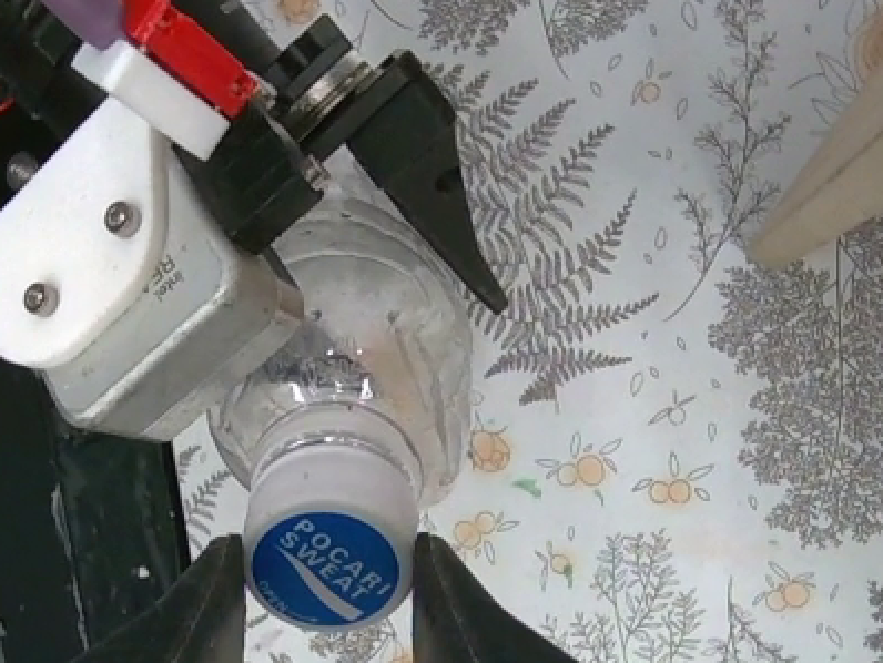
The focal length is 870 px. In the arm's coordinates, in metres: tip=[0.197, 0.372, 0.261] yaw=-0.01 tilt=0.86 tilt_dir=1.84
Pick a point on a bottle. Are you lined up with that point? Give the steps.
Bottle: at (342, 435)
Going straight down, the gripper lands at: (332, 556)
Offset right in the picture: about 0.002 m
Offset up in the picture: about 0.021 m
Picture right, in the arm's axes = (cos(yaw), sin(yaw)) = (cos(-0.01), sin(-0.01)) = (1.000, -0.010)
Picture up, in the arm's axes = (-sin(yaw), cos(yaw)) = (0.010, 1.000)
Move = offset right * picture right + offset up * picture up = 0.002 * (1.000, -0.010) + 0.021 * (0.010, 1.000) = (0.002, 0.021) m
New position = tip + move = (0.197, 0.372) + (0.002, 0.021) = (0.199, 0.393) m
Distance to move = sqrt(0.002^2 + 0.021^2) = 0.021 m
Lined up (within 0.02 m)? 0.021 >= 0.02, so no
